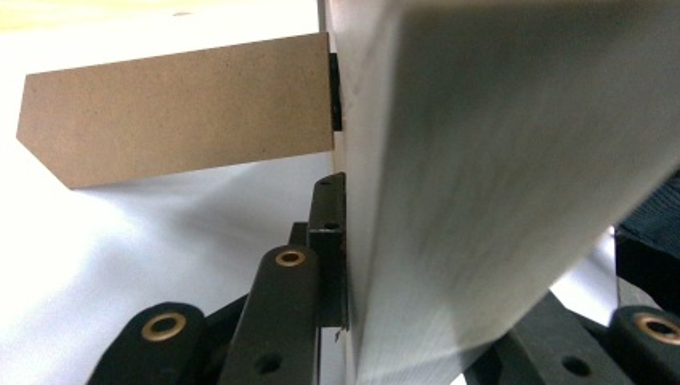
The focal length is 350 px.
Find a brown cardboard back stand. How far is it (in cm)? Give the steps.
Pixel: (175, 113)
Opposite edges: (171, 55), (187, 170)
Apparent size = sqrt((187 - 171)**2 + (170 - 55)**2) = 116 px
Real size ~ 5.5 cm
Distance = focal length * real size / apparent size = 350 * 5.5 / 116 = 16.6 cm
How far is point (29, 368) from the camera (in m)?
0.140
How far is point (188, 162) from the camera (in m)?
0.178
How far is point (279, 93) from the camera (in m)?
0.161
